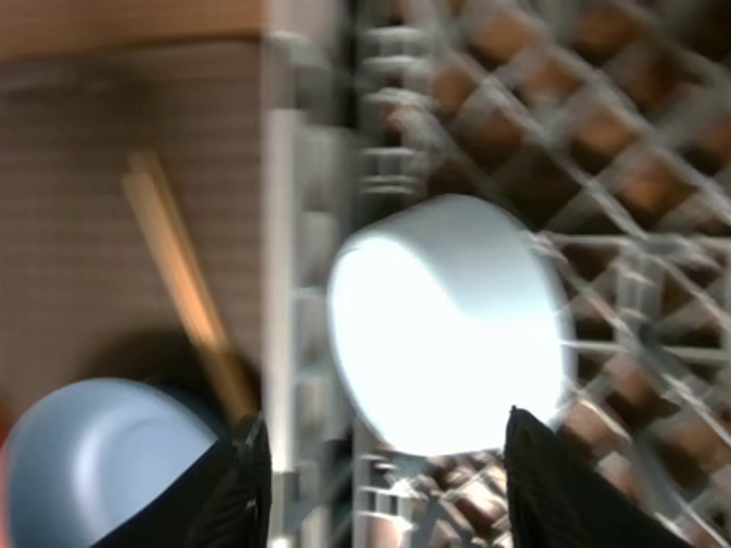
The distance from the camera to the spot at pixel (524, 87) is 26.0 cm.
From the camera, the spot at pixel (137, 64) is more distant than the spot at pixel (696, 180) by 11.1 cm.
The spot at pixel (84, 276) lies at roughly 37.3 cm from the camera.
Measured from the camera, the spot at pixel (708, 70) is 22.9 cm away.
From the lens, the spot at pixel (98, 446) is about 37.2 cm away.
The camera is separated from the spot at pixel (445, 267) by 18.0 cm.
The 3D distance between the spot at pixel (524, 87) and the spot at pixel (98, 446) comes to 37.8 cm.
